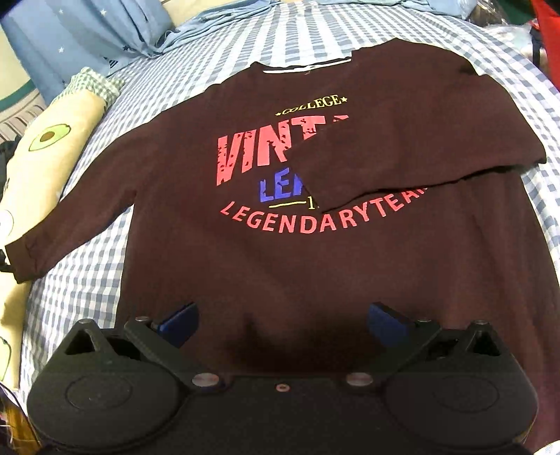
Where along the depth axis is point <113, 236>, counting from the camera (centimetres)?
35.1 centimetres.
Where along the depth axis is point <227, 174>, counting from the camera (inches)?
12.8 inches.
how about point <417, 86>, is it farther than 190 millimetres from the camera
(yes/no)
Yes.
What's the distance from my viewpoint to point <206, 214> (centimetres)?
30.2 centimetres.
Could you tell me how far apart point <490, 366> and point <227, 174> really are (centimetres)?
32.9 centimetres.
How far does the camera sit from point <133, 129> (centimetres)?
43.8 centimetres.
